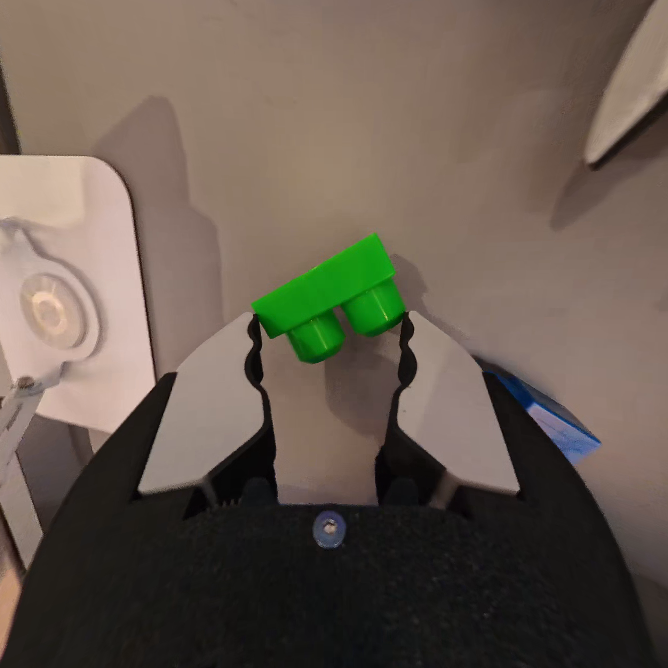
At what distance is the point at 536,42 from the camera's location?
0.413ft

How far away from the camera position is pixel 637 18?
11.7 centimetres

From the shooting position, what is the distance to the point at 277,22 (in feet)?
0.481

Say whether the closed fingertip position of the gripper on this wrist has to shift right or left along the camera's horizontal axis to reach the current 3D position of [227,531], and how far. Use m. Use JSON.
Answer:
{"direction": "left", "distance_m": 0.017}

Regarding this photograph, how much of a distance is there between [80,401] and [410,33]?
365 mm

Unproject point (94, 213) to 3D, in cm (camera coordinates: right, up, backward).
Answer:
(-17.1, 8.6, -20.0)

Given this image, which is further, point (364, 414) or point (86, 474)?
point (364, 414)

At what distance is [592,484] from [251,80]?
31.5 cm

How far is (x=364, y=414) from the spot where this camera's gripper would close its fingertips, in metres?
0.091

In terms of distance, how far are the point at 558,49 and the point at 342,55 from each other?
3.90 inches

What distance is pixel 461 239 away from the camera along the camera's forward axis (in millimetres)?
155

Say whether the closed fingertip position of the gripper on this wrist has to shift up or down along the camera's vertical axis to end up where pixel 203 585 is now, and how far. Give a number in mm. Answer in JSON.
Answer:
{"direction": "down", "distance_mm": 48}

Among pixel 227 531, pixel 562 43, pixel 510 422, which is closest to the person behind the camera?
pixel 227 531

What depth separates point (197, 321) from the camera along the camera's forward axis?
0.691 feet

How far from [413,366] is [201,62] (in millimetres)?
207

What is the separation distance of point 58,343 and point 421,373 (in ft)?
0.971

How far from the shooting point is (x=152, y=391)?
8.3cm

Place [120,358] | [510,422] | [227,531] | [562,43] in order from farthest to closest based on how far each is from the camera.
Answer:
[120,358], [562,43], [510,422], [227,531]

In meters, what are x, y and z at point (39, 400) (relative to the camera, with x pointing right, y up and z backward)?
(-0.247, -0.056, -0.234)

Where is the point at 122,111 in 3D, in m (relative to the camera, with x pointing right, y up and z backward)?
(-0.135, 0.142, -0.179)

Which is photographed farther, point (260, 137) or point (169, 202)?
point (169, 202)

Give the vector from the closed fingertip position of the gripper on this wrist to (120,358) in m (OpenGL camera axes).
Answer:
(-0.178, -0.030, -0.091)

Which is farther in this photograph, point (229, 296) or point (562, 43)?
point (229, 296)

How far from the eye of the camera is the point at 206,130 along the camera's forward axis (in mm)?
170

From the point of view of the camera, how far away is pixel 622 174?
13.1cm

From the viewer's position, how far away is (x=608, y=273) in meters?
0.143

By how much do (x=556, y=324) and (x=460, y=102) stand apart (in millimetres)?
126
